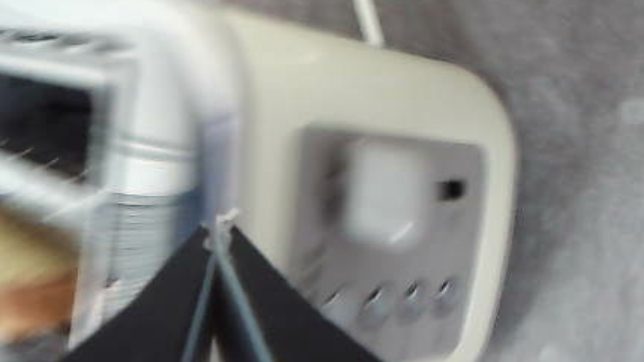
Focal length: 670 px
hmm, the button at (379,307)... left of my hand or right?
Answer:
Right.
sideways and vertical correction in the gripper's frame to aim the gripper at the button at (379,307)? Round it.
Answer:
Right: 5 centimetres, down: 7 centimetres.
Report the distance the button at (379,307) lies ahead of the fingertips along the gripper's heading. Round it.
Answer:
Around 7 centimetres.
